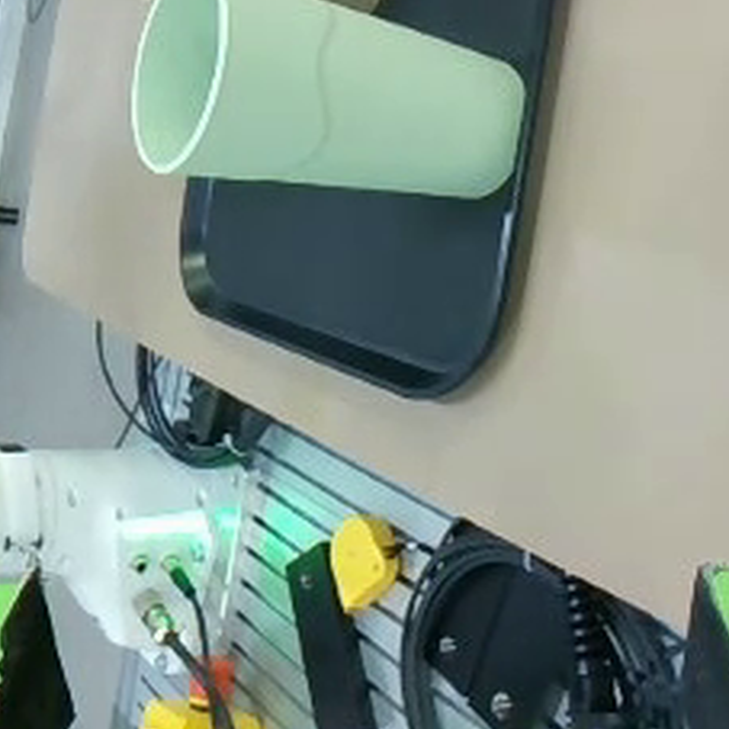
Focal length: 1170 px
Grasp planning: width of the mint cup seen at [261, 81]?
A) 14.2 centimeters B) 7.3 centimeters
B
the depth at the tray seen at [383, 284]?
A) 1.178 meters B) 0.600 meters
B
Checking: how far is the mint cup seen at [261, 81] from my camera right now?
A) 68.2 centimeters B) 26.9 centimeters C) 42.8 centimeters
C
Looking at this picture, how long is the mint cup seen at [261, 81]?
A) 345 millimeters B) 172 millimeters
B
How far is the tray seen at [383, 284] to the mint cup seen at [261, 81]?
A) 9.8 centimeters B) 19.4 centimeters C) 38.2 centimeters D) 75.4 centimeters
B
